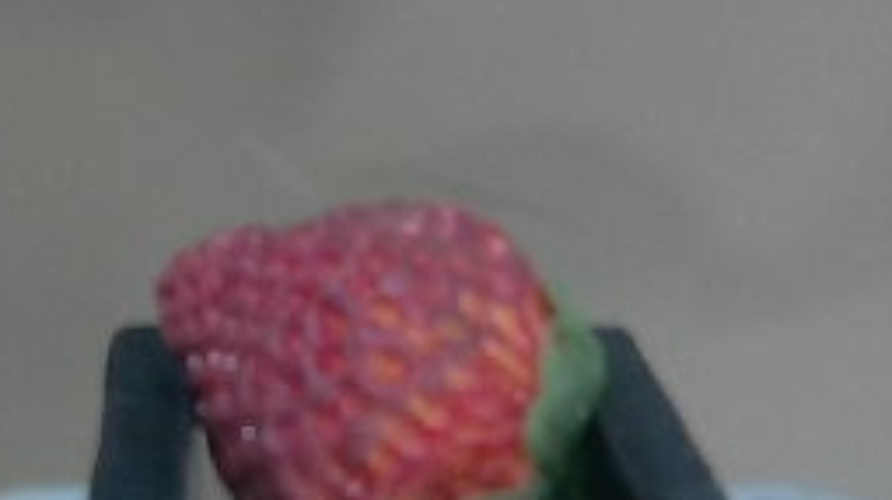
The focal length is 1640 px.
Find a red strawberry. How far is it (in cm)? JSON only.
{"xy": [393, 382], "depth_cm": 13.2}
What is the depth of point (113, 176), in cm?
19.5
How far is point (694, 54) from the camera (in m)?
0.181
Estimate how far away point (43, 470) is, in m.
0.206
